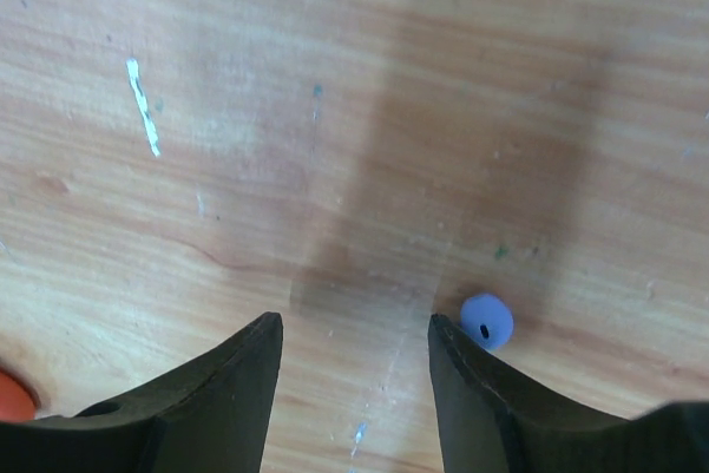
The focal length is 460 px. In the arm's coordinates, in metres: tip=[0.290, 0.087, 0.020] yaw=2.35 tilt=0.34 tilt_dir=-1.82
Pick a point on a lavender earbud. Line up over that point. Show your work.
Lavender earbud: at (486, 320)
Where the gripper would land: (358, 313)
Gap right in the picture ≈ 0.040 m
Gap up in the picture ≈ 0.009 m
Picture right, in the arm's axes = (cos(yaw), sin(yaw)) = (cos(2.35), sin(2.35)) = (-0.703, 0.711)
Picture up, in the arm's axes = (-sin(yaw), cos(yaw)) = (-0.711, -0.703)
Move = gap right * picture right + gap up * picture up = 0.040 * (-0.703, 0.711) + 0.009 * (-0.711, -0.703) = (-0.035, 0.022) m
New position = tip + move = (0.290, 0.087) + (-0.035, 0.022) = (0.255, 0.109) m
Length of the move = sqrt((-0.035)^2 + 0.022^2) = 0.041 m
Lined up to begin with (within 0.02 m)? 0.041 >= 0.02, so no
